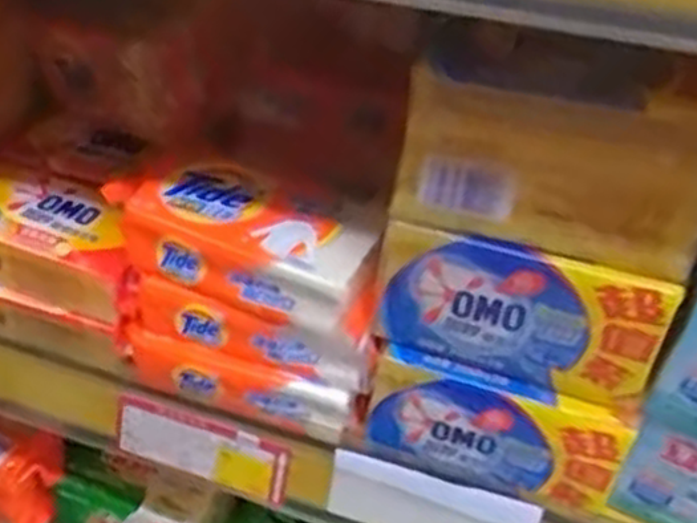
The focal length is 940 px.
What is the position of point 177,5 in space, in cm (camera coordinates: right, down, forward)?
(-8.4, -12.5, 46.2)

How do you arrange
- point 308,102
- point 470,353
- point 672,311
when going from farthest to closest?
1. point 308,102
2. point 470,353
3. point 672,311

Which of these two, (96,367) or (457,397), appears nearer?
(457,397)

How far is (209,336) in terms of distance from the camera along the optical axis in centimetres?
44.4

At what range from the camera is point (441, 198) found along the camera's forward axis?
37.0 cm

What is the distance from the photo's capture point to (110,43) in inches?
18.50

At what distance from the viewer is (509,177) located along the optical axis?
0.357 meters

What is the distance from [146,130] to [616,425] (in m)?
0.267

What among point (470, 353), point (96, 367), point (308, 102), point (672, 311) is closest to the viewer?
point (672, 311)

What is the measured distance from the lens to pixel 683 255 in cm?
35.4

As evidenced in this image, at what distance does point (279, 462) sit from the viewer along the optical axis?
46.5cm

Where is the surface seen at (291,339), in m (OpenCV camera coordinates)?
(-0.026, 0.035, 0.425)

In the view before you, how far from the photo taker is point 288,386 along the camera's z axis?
44.5 centimetres

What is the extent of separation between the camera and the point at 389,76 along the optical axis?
1.739 feet

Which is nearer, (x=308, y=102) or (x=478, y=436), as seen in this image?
(x=478, y=436)

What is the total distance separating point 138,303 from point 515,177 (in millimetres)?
190

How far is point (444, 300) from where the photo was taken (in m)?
0.393

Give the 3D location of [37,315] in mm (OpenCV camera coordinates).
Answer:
(-161, 28, 471)

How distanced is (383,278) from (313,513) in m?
0.141

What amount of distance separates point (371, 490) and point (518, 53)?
0.708 feet

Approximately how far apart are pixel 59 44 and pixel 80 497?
294 mm

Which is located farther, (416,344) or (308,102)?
(308,102)

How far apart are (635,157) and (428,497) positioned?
192 mm
